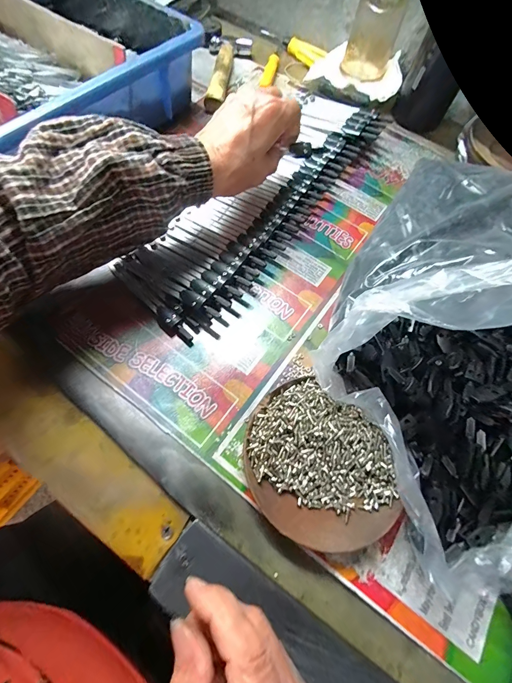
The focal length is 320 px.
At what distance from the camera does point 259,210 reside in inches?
12.62

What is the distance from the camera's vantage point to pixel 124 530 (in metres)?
0.21

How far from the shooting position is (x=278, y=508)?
0.708 ft

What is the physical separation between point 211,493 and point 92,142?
252 millimetres

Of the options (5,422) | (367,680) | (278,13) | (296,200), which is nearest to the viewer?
(367,680)

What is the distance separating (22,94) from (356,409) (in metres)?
0.39

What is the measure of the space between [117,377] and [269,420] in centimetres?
12.5

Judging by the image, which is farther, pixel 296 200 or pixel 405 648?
pixel 296 200

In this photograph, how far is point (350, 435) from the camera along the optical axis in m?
0.23

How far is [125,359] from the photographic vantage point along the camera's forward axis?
25.9cm

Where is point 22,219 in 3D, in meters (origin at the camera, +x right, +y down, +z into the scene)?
(-0.133, -0.069, 0.174)

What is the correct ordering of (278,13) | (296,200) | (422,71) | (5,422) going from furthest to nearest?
(278,13), (422,71), (296,200), (5,422)

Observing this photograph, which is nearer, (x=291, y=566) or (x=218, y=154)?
(x=291, y=566)

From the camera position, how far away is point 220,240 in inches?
11.92

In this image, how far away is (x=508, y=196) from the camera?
0.27m

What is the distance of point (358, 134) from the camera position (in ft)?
1.21

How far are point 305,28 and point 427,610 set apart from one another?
0.68m

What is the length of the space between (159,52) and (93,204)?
226mm

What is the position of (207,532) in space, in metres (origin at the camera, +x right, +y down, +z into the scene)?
(-0.033, 0.127, 0.210)

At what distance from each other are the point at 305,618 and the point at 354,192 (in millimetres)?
388

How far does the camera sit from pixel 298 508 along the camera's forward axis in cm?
22.0

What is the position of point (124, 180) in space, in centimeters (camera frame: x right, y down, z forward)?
(-8.7, -10.6, 20.5)

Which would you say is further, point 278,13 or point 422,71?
point 278,13
